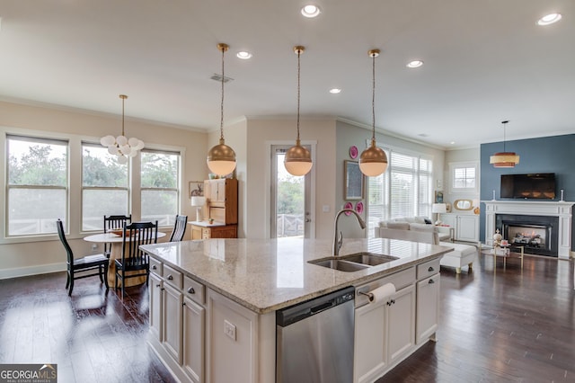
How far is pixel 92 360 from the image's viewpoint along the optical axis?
249 cm

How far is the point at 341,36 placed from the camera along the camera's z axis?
2.72 metres

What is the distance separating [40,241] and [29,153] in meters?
1.48

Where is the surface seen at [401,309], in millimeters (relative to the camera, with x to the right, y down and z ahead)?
(918, 954, 2373)

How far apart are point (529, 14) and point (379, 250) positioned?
2.27 meters

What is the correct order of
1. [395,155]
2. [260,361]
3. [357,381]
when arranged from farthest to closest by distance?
1. [395,155]
2. [357,381]
3. [260,361]

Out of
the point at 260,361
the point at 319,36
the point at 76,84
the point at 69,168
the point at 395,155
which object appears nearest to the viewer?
the point at 260,361

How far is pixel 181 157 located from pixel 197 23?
4.28 metres

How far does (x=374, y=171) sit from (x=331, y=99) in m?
2.07

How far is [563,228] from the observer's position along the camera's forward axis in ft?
21.9

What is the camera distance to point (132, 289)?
14.0ft

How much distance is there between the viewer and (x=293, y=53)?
3.06 m

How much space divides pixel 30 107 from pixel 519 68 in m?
7.04

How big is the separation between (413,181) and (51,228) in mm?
8005

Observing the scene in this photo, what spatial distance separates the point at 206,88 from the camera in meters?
4.13

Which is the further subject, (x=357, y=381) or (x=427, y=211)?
(x=427, y=211)

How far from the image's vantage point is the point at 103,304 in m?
3.71

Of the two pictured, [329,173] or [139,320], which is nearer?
[139,320]

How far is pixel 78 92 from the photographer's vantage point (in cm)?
435

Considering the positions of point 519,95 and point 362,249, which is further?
point 519,95

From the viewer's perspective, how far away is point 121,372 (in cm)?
235

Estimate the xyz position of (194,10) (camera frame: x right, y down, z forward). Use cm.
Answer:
(-74, -144, 233)

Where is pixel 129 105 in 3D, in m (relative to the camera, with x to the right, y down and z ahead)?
(-2.68, -1.46, 5.00)
